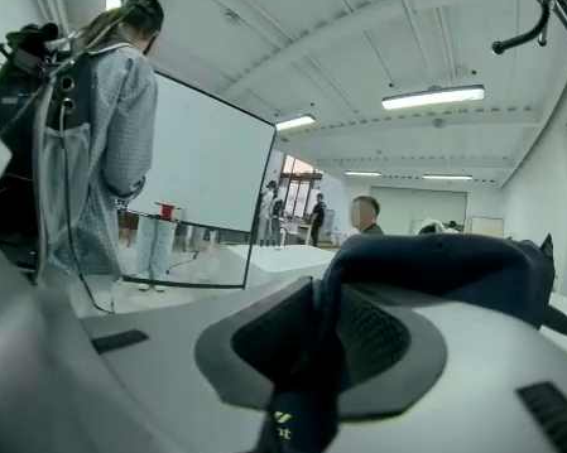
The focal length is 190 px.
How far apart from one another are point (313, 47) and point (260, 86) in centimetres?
153.6

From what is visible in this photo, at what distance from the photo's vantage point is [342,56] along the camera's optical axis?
1593 millimetres

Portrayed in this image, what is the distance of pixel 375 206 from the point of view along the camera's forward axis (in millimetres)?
1272

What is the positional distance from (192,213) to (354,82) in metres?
2.532

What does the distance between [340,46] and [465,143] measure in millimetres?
3033

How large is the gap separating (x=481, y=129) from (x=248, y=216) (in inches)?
145.39

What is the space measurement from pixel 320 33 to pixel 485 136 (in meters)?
3.241

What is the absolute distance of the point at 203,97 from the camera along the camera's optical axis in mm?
1152

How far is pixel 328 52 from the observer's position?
5.256 feet

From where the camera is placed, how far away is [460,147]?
2.528 metres

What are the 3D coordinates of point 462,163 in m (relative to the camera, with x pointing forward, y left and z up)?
(2.853, -3.871, 1.216)

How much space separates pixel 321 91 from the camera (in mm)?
2442

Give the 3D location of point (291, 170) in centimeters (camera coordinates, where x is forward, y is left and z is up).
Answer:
(519.9, -18.7, 154.8)

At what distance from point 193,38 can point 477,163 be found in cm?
568.9

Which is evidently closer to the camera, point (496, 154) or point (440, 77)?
point (440, 77)

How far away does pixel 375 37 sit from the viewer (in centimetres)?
116.8

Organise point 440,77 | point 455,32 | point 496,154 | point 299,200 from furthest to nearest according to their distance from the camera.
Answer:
point 299,200 → point 496,154 → point 440,77 → point 455,32

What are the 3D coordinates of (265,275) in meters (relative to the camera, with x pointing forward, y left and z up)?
(1.555, 0.144, -0.392)

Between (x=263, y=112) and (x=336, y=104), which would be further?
(x=263, y=112)

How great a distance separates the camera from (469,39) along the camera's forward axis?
0.680m

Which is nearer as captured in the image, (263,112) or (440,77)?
(440,77)

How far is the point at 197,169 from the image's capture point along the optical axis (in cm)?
125.7

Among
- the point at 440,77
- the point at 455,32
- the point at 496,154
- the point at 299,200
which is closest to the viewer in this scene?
the point at 455,32
